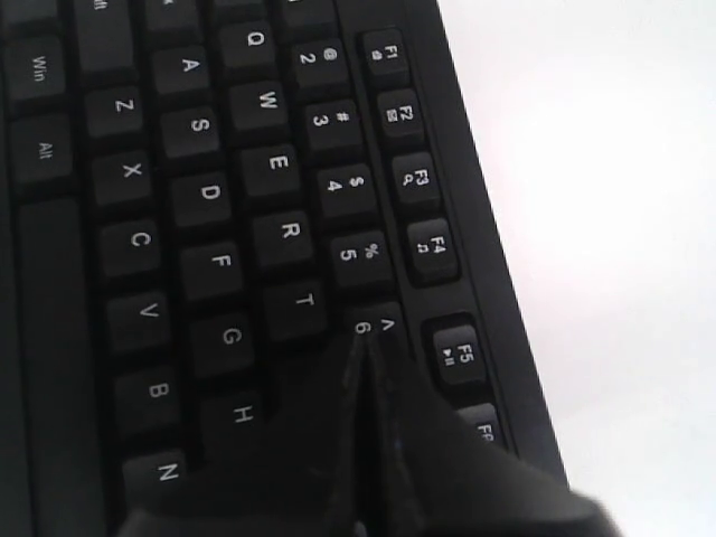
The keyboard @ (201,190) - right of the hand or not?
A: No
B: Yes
A
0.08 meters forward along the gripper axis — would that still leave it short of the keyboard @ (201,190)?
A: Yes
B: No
B
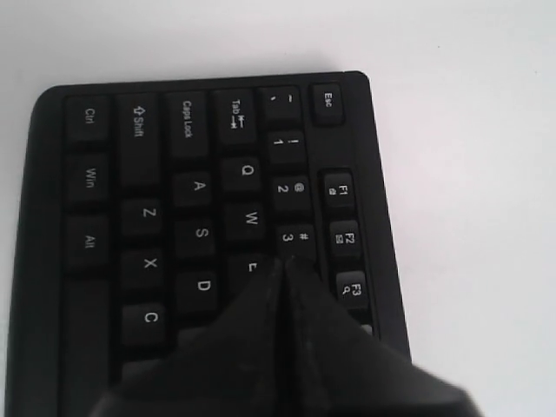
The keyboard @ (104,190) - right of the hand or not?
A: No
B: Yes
A
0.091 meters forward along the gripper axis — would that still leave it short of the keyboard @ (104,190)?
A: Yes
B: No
B
